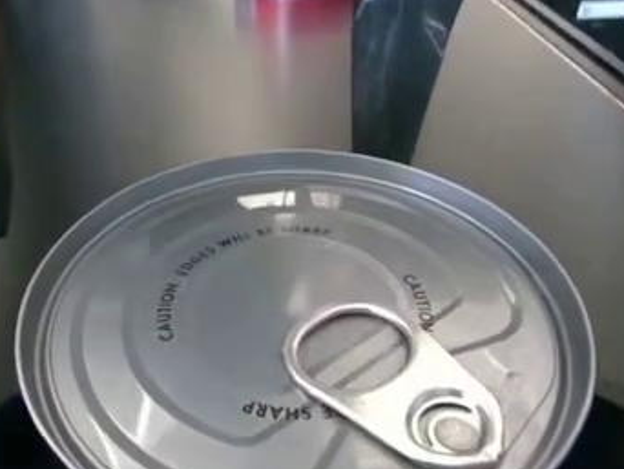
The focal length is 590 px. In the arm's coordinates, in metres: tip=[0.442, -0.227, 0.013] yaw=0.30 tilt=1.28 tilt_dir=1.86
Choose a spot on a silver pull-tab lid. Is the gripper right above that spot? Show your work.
Silver pull-tab lid: at (429, 413)
Spot straight below the gripper: (296, 377)
Error right in the picture ~ 0.014 m
Error up in the picture ~ -0.026 m
Picture right, in the arm's axes = (cos(yaw), sin(yaw)) = (cos(0.30), sin(0.30)) = (0.955, 0.296)
Picture up, in the arm's axes = (-sin(yaw), cos(yaw)) = (-0.296, 0.955)
Move = error right * picture right + error up * picture up = 0.014 * (0.955, 0.296) + (-0.026) * (-0.296, 0.955) = (0.021, -0.021) m
Goal = tip + move = (0.442, -0.227) + (0.021, -0.021) = (0.463, -0.248) m
Length of the move = sqrt(0.021**2 + (-0.021)**2) = 0.030 m
Lined up (within 0.02 m)? 0.030 >= 0.02, so no
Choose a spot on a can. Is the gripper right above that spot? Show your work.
Can: at (303, 347)
Spot straight below the gripper: (296, 377)
Error right in the picture ~ -0.002 m
Error up in the picture ~ -0.015 m (measured in the arm's xy plane; from this camera angle, the point appears above the landing spot)
Picture right, in the arm's axes = (cos(yaw), sin(yaw)) = (cos(0.30), sin(0.30)) = (0.955, 0.296)
Picture up, in the arm's axes = (-sin(yaw), cos(yaw)) = (-0.296, 0.955)
Move = error right * picture right + error up * picture up = -0.002 * (0.955, 0.296) + (-0.015) * (-0.296, 0.955) = (0.003, -0.015) m
Goal = tip + move = (0.442, -0.227) + (0.003, -0.015) = (0.445, -0.242) m
Length of the move = sqrt(0.003**2 + (-0.015)**2) = 0.015 m
Lined up (within 0.02 m)? 0.015 < 0.02, so yes
